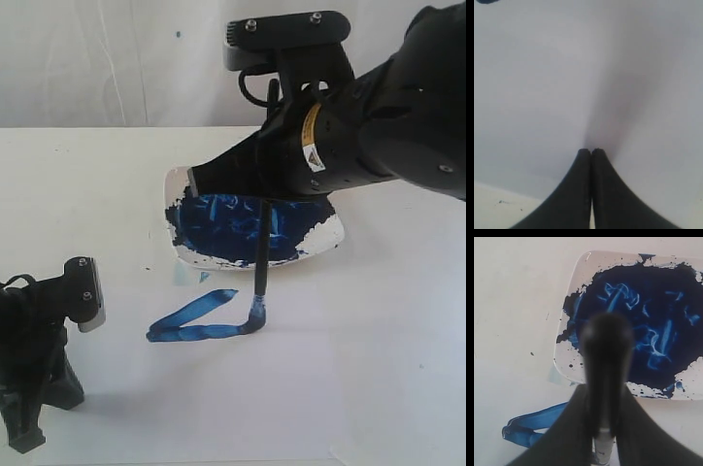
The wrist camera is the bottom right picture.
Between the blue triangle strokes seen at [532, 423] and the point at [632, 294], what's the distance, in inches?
9.5 in

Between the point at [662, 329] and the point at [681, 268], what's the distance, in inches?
4.8 in

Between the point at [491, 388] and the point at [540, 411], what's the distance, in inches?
3.0 in

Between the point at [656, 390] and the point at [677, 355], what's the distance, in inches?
2.5 in

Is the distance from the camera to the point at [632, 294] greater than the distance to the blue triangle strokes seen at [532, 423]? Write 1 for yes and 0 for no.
1

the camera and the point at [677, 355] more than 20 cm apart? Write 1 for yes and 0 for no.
1

